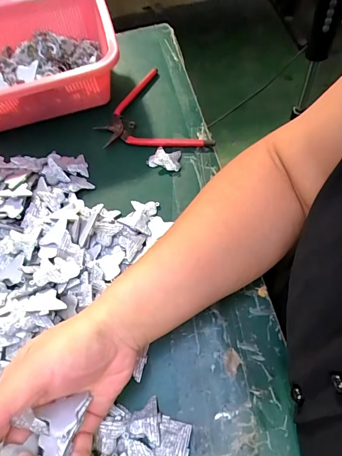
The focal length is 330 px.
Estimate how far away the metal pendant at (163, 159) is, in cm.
38.9
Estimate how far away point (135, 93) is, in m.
0.416
